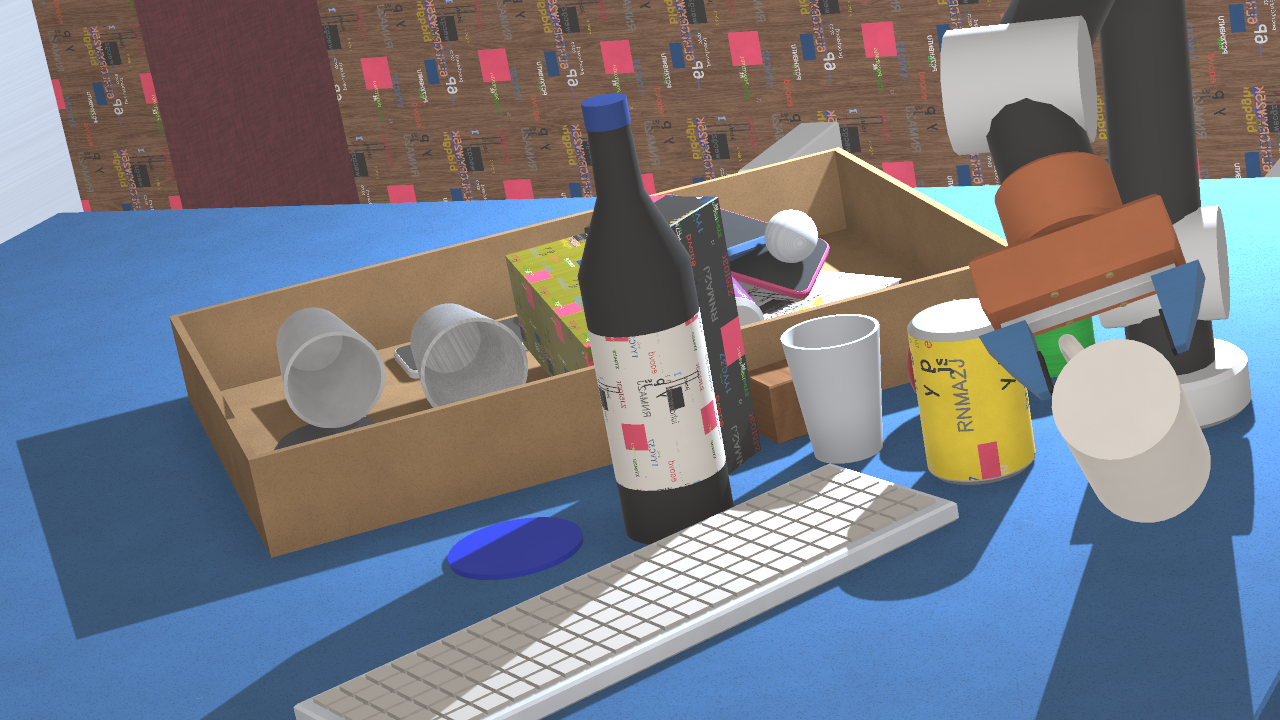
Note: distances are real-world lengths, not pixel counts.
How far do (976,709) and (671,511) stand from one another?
0.35 metres

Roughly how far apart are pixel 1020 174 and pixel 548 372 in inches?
24.30

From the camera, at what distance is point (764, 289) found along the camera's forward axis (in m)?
2.32

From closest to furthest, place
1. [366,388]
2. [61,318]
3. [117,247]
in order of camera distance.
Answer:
[366,388], [61,318], [117,247]

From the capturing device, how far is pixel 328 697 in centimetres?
174.4

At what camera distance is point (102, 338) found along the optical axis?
8.545 ft

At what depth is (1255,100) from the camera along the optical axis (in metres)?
5.39

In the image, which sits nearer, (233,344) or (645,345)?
(645,345)

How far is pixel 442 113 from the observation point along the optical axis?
6.13 m

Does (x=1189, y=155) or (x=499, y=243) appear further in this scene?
(x=499, y=243)

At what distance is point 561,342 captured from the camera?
2155 millimetres

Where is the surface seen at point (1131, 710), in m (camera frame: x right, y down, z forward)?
(0.273, 0.195, 1.585)

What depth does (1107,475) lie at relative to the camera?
1.63 m

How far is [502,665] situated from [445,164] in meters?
4.48

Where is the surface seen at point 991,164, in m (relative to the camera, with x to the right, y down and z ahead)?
(0.696, -0.387, 5.654)

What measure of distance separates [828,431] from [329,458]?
1.156ft

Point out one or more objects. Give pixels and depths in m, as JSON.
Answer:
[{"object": "cup", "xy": [465, 354], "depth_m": 2.281}, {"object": "can", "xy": [967, 398], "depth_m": 1.902}]

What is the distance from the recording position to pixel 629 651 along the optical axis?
1738 millimetres
